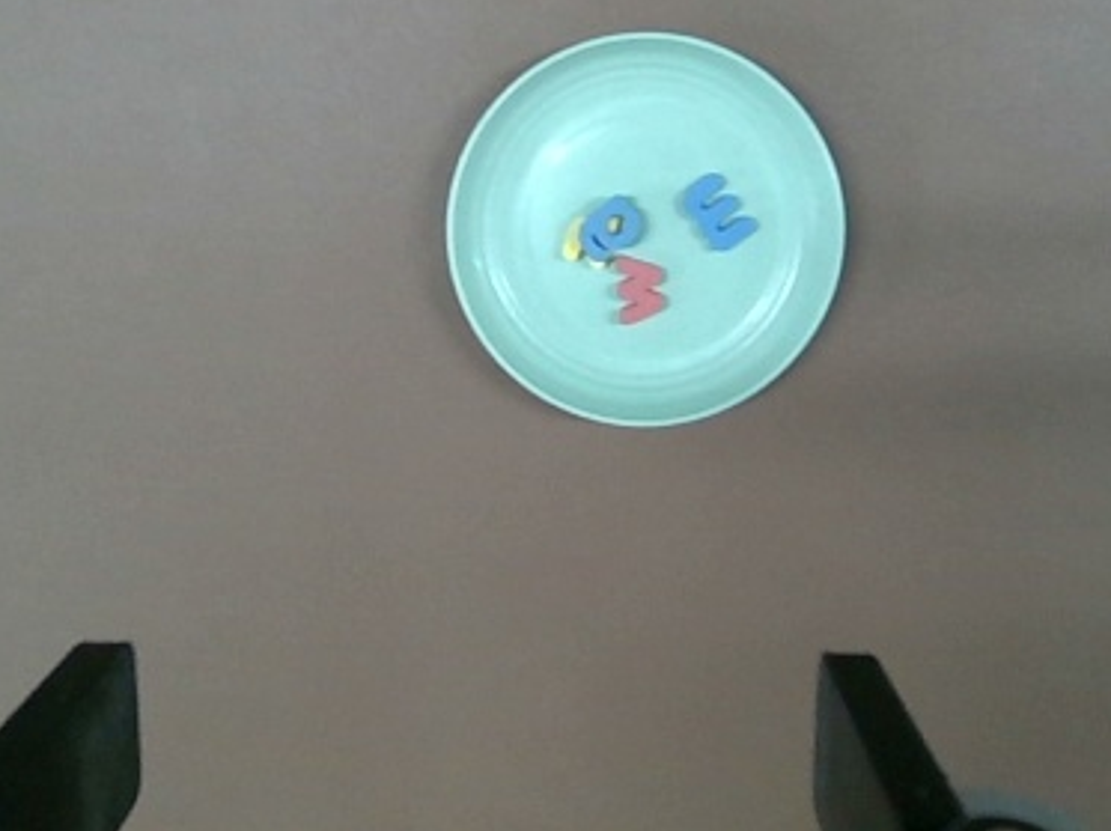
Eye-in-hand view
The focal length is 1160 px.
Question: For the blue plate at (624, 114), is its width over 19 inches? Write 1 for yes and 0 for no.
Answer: 0

